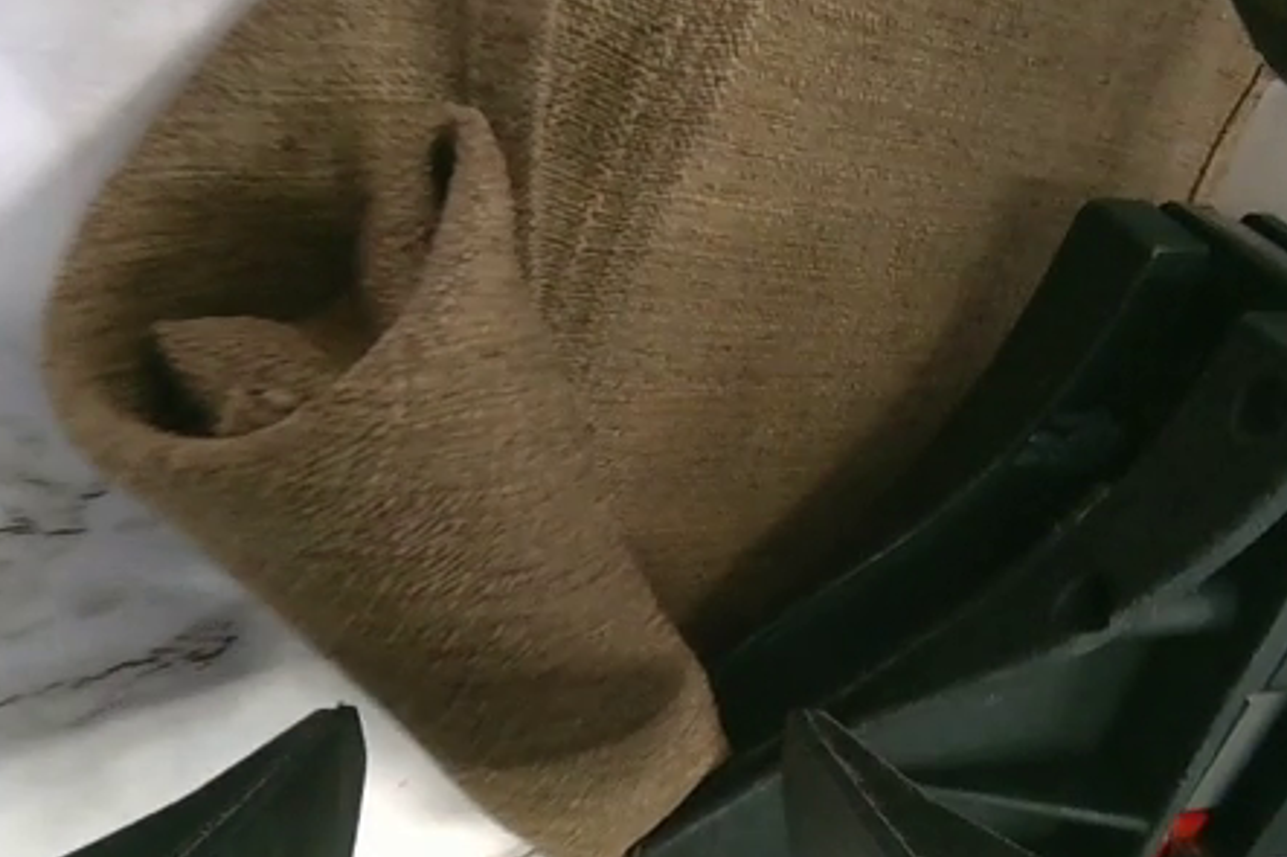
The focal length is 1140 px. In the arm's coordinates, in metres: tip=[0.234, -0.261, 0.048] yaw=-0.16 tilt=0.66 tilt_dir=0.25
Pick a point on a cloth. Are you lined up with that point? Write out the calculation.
Cloth: pixel (704, 321)
Where the gripper would land if lowered vertically: (569, 738)
Gap right in the picture ~ 0.047 m
Gap up in the picture ~ 0.036 m
Picture right, in the arm's axes = (cos(yaw), sin(yaw)) = (cos(-0.16), sin(-0.16)) = (0.987, -0.159)
Picture up, in the arm's axes = (-sin(yaw), cos(yaw)) = (0.159, 0.987)
Move = gap right * picture right + gap up * picture up = 0.047 * (0.987, -0.159) + 0.036 * (0.159, 0.987) = (0.052, 0.028) m
New position = tip + move = (0.234, -0.261) + (0.052, 0.028) = (0.286, -0.233) m
Distance to move = sqrt(0.052**2 + 0.028**2) = 0.059 m
Lined up (within 0.02 m)? 0.059 >= 0.02, so no
